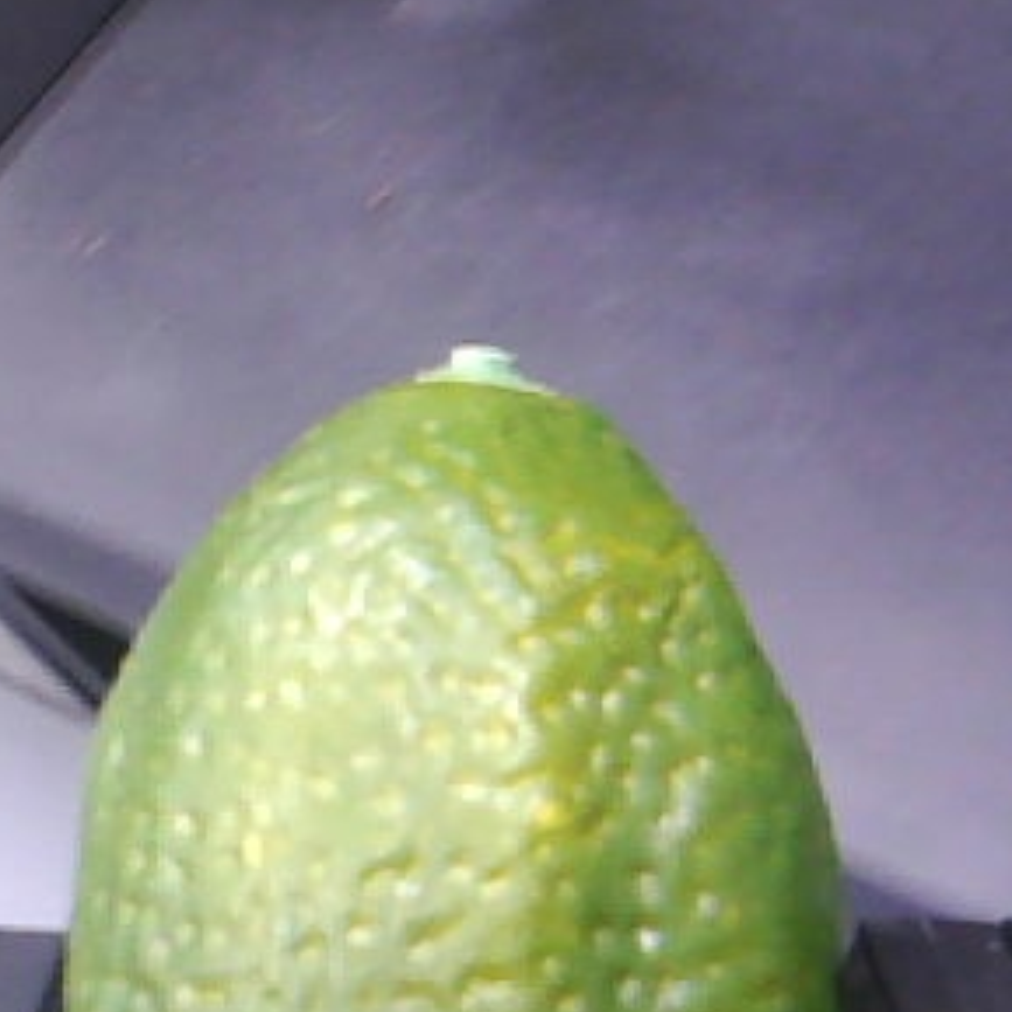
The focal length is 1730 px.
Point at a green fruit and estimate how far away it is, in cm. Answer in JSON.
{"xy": [449, 961], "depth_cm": 10.5}
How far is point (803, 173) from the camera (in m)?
0.656
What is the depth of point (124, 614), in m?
0.599
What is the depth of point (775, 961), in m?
0.115
